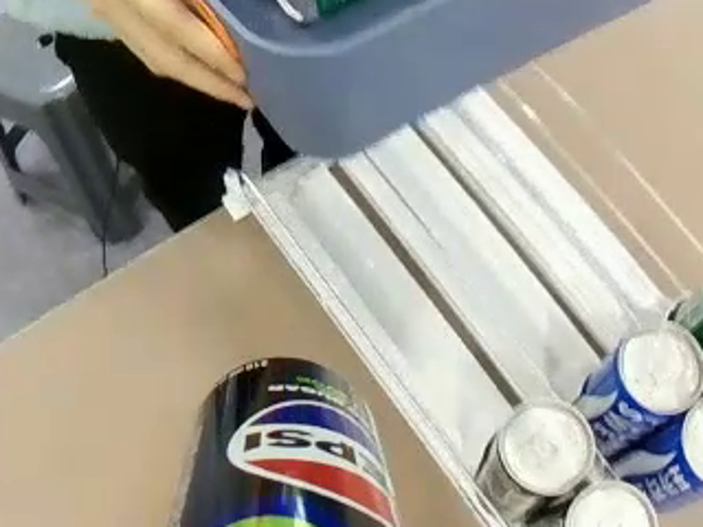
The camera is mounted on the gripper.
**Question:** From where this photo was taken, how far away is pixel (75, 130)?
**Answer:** 130.4 centimetres.

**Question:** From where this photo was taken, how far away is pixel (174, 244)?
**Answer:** 59.5 centimetres.

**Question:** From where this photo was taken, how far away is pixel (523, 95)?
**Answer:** 65.3 centimetres.

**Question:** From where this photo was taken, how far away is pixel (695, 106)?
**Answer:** 65.5 centimetres.

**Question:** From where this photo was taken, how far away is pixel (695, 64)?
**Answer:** 67.6 centimetres.

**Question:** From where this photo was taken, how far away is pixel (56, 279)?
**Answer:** 155.8 centimetres.

